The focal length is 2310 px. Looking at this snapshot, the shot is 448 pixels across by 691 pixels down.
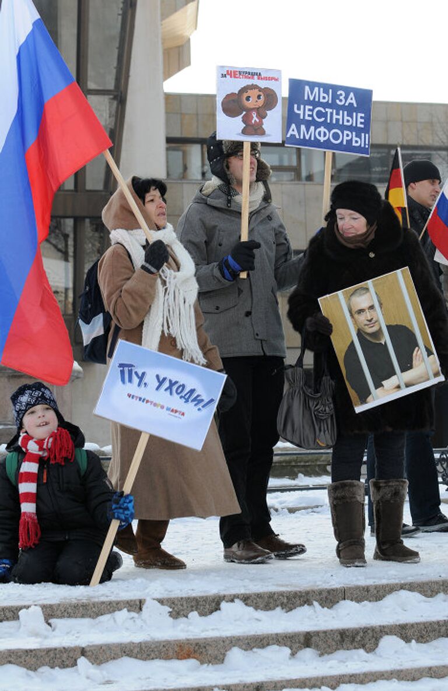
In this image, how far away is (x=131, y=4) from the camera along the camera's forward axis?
42000mm

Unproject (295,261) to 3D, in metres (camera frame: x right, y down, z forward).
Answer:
(0.38, -0.44, 12.21)

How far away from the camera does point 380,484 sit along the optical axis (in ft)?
36.6

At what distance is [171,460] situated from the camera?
35.6 ft

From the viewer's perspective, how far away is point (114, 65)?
42.2 meters

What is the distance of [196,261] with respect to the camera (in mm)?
11984

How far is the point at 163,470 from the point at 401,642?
2.36m

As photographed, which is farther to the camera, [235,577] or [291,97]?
[291,97]

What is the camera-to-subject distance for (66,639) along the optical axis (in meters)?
8.24

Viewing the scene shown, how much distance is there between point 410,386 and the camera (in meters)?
11.1

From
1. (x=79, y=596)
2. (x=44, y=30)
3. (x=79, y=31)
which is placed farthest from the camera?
(x=79, y=31)

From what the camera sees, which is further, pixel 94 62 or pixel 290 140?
pixel 94 62

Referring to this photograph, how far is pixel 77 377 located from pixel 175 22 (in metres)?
35.9

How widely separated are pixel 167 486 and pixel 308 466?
12.9 meters

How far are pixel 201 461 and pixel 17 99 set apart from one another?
1.90 metres

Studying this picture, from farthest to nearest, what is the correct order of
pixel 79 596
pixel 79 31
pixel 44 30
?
pixel 79 31 > pixel 44 30 > pixel 79 596

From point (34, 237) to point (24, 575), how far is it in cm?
160

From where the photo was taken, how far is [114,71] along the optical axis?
4225cm

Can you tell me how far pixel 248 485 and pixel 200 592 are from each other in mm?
2902

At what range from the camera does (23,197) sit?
1047cm

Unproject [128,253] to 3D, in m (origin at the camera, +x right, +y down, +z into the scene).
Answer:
(-0.46, -0.44, 11.07)

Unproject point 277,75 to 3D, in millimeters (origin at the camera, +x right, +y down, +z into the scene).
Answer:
(280, -1419, 12102)

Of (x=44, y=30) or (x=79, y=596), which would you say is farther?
(x=44, y=30)
